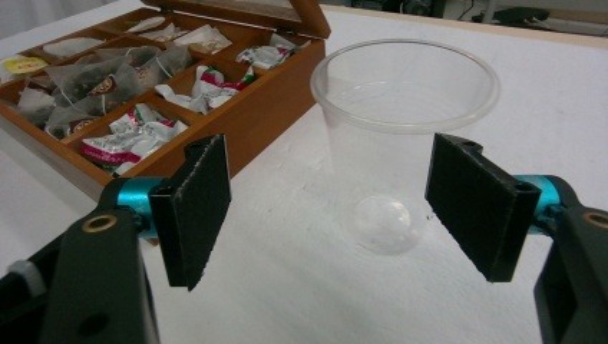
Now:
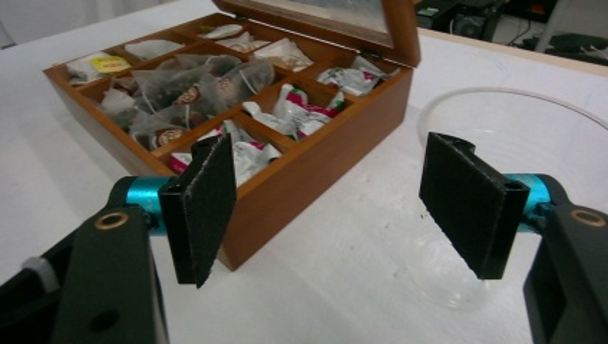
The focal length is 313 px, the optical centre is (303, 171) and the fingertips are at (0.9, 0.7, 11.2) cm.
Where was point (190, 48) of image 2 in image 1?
[110, 42]
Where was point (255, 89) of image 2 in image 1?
[171, 73]
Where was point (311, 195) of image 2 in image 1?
[231, 167]
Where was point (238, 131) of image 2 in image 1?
[152, 113]
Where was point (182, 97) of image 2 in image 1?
[96, 88]
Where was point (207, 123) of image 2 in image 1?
[118, 109]
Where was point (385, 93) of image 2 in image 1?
[294, 64]
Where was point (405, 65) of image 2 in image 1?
[315, 37]
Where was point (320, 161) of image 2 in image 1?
[232, 132]
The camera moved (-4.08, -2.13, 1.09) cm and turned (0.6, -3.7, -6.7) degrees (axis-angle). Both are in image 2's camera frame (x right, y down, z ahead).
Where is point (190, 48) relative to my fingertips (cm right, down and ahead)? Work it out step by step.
Same point in image 1: (110, 42)
Lens distortion: small
With the camera's turn undone = (110, 42) rotated by (-0.6, 3.7, 6.7) degrees = (153, 31)
Disparity in x = 153 - 190 = -37 px
Pixels from centre = 153 - 303 = -150 px
Depth = (focal length * move right - pixels from centre * move ahead) / disparity = (313 * (-4.08) - (-150) * 1.09) / (-37) = (-1277.04 - (-163.5)) / (-37) = -1113.54 / (-37) = 30.1 cm
Right of the camera ~ -11.0 cm
Down from the camera ~ -12.0 cm
From the fingertips = (right, down, depth) - fingertips = (-11.0, -12.0, 30.1) - (0.9, 0.7, 11.2) = (-11.9, -12.7, 18.9) cm
Would the fingertips close on that exact spot? no
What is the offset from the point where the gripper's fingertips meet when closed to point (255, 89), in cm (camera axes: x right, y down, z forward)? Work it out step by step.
Same point in image 1: (171, 73)
Lens distortion: small
With the camera's turn undone = (171, 73) rotated by (-0.6, 3.7, 6.7) degrees = (206, 66)
Disparity in x = 206 - 255 = -49 px
Pixels from centre = 206 - 303 = -97 px
Depth = (focal length * move right - pixels from centre * move ahead) / disparity = (313 * (-4.08) - (-97) * 1.09) / (-49) = (-1277.04 - (-105.73)) / (-49) = -1171.31 / (-49) = 23.9 cm
Right of the camera = (x - centre x) * depth / focal length = (255 - 303) * 23.9 / 313 = -3.7 cm
Down from the camera = (y - centre y) * depth / focal length = (89 - 171) * 23.9 / 313 = -6.3 cm
From the fingertips = (right, down, depth) - fingertips = (-3.7, -6.3, 23.9) - (0.9, 0.7, 11.2) = (-4.6, -7.0, 12.7) cm
Would the fingertips close on that exact spot? no
